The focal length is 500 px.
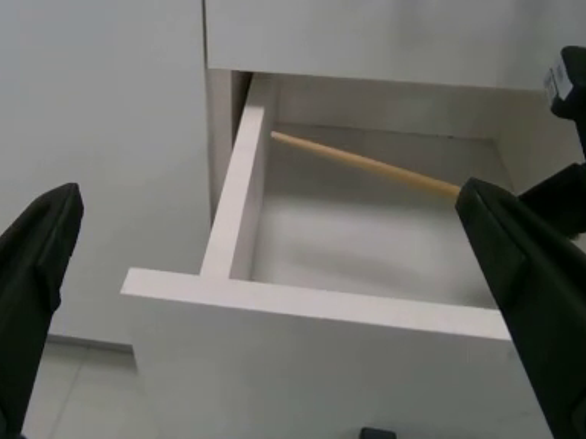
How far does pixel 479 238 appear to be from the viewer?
0.128 m

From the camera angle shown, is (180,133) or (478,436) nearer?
(478,436)

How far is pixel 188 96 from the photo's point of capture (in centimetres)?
43.1

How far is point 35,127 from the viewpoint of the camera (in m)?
0.456

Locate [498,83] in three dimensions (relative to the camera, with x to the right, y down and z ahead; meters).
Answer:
(0.160, -0.108, 0.418)

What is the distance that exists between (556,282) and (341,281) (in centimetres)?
39.6

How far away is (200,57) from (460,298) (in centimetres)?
32.1

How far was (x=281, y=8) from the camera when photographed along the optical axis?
38.3 centimetres

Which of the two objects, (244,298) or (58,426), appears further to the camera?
(58,426)

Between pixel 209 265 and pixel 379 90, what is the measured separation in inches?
16.18

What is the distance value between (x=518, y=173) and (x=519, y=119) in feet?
0.211

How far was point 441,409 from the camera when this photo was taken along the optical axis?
29.0 centimetres

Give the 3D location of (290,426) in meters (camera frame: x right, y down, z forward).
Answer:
(-0.002, 0.132, 0.318)

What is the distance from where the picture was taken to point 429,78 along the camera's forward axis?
416mm

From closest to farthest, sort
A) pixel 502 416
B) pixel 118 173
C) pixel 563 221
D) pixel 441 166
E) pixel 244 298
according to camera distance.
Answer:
pixel 244 298 → pixel 502 416 → pixel 563 221 → pixel 118 173 → pixel 441 166

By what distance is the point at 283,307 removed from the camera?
0.244m

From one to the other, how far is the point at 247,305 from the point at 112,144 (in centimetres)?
29.2

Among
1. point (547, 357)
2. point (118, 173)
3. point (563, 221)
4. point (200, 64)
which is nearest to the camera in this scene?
point (547, 357)

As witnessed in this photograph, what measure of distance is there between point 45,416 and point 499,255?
74.4 cm

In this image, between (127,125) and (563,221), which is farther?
(127,125)

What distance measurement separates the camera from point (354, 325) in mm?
245

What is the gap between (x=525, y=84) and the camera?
41.8cm

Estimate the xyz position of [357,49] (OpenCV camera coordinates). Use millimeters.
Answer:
(49, -133, 403)
